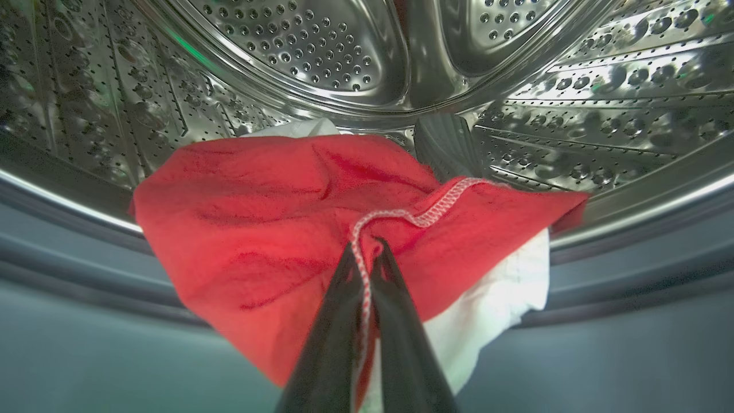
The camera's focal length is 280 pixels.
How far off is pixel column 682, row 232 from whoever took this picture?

4 inches

